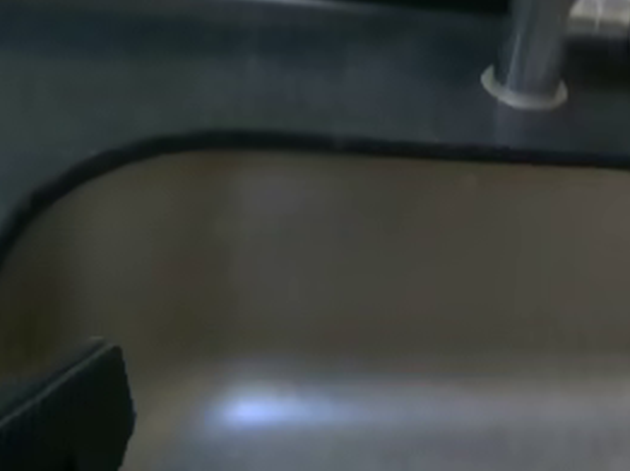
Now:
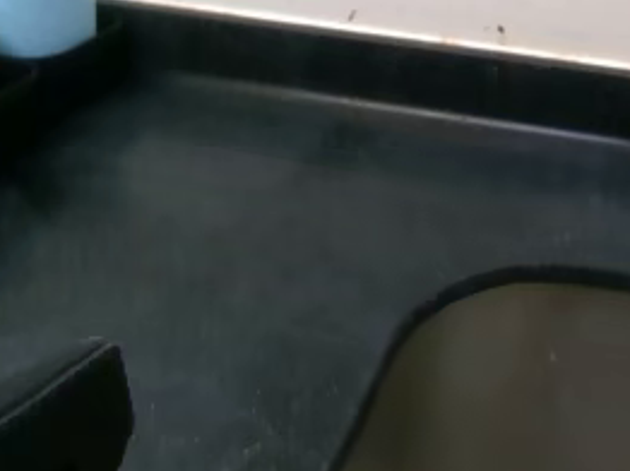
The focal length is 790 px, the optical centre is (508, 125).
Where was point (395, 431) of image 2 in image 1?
[19, 329]
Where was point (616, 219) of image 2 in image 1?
[275, 79]
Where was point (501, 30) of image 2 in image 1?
out of view
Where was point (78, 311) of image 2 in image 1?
out of view
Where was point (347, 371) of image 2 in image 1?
out of view
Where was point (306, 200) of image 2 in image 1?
out of view
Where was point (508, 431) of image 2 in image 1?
[174, 310]
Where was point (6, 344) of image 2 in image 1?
out of view
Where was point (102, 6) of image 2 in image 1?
out of view
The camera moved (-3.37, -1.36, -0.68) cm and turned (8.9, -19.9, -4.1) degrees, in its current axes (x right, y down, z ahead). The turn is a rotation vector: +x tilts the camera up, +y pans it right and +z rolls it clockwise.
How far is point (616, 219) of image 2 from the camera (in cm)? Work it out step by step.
In image 1: (275, 79)
Lens distortion: small
With the camera's turn undone = (275, 79) rotated by (-8.9, 19.9, 4.1) degrees = (555, 196)
Shift in x = 555 - 616 = -61 px
Pixels from centre = 555 - 508 = 47 px
Depth = (focal length * move right - pixels from centre * move ahead) / shift = (790 * (-3.37) - 47 * (-0.68)) / (-61) = (-2662.3 - (-31.96)) / (-61) = -2630.34 / (-61) = 43.1 cm
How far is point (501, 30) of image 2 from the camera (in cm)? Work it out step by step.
In image 1: out of view, so can't triangulate
Depth ~ 49.9 cm
